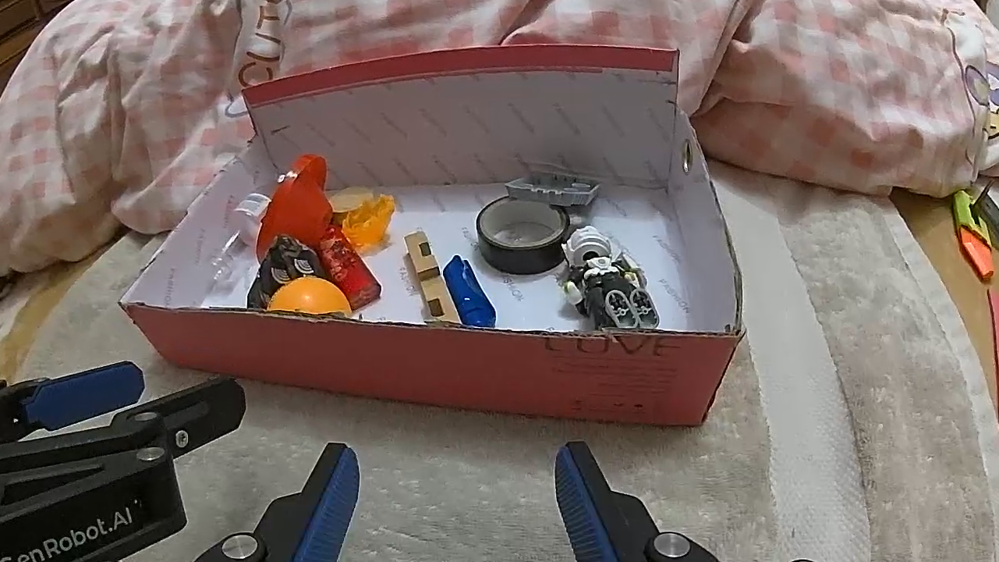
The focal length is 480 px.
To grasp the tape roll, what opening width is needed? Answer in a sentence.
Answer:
To grasp the tape roll, the gripper must open about 4.4 centimeters.
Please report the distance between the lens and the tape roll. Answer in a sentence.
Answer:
The distance between the camera and the tape roll comes out to 23.3 centimeters.
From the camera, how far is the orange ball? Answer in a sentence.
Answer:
The distance from the camera to the orange ball is 19.9 centimeters.
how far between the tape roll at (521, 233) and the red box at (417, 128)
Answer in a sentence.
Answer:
The red box at (417, 128) lies at a distance from the tape roll at (521, 233) of about 10.7 centimeters.
